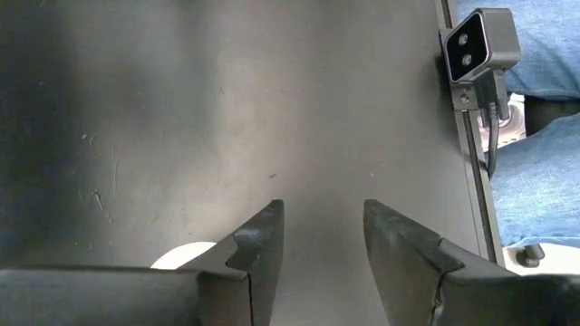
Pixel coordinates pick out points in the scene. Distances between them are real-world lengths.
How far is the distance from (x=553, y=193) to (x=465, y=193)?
252 mm

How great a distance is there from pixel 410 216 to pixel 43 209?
0.969 ft

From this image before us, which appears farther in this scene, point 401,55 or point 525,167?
point 525,167

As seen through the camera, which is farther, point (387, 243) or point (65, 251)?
point (65, 251)

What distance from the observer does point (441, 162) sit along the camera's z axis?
0.247m

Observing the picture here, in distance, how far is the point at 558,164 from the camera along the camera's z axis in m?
0.394

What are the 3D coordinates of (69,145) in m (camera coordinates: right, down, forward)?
(-0.187, -0.017, 0.243)

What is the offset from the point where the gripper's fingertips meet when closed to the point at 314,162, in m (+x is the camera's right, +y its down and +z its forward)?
(0.008, -0.022, 0.135)

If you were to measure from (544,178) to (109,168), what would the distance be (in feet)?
1.693

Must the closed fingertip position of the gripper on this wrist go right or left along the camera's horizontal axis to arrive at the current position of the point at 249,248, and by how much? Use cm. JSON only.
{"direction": "left", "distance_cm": 2.0}

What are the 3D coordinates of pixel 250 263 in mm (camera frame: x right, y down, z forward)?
(-9, 21, 63)

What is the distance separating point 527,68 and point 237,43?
1.546ft

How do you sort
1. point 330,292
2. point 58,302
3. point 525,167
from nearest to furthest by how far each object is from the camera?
point 58,302 < point 330,292 < point 525,167

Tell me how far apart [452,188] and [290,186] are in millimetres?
135

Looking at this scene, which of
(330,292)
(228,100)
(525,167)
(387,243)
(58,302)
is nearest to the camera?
(58,302)

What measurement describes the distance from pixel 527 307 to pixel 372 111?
0.752 ft

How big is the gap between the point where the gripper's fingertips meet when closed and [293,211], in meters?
0.128

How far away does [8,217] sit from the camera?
0.231 meters

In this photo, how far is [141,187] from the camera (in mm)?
237

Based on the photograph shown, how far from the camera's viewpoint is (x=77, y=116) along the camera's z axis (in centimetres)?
24.7

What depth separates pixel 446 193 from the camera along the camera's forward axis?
0.242m

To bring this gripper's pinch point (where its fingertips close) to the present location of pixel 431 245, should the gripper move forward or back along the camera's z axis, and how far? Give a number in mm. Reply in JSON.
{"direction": "back", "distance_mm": 38}

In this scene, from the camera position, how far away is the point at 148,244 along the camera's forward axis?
0.751 ft

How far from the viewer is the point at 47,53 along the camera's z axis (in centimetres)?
25.8

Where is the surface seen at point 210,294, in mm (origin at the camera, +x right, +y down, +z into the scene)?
(-11, 18, 41)

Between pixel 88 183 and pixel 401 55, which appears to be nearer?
pixel 88 183

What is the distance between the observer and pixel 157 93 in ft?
0.828
